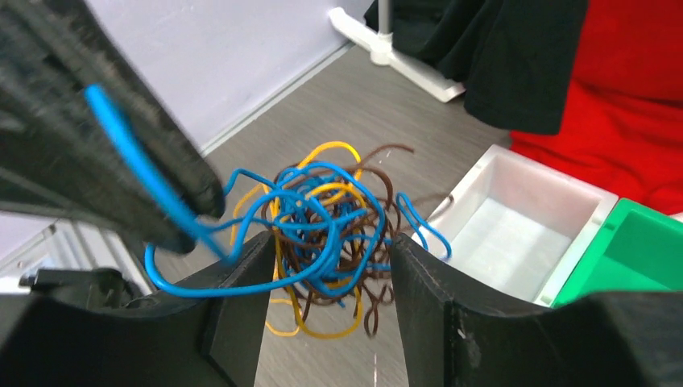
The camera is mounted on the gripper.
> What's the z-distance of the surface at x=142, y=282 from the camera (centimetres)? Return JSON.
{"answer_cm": 45.5}
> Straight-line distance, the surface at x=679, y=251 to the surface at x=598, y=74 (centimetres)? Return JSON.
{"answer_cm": 24.5}
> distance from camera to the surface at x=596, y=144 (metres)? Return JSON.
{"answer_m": 0.417}
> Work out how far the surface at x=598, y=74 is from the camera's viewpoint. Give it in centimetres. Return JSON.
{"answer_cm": 42.8}
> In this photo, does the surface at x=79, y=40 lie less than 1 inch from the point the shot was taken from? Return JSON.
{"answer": false}
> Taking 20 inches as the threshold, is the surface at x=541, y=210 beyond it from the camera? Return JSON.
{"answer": false}
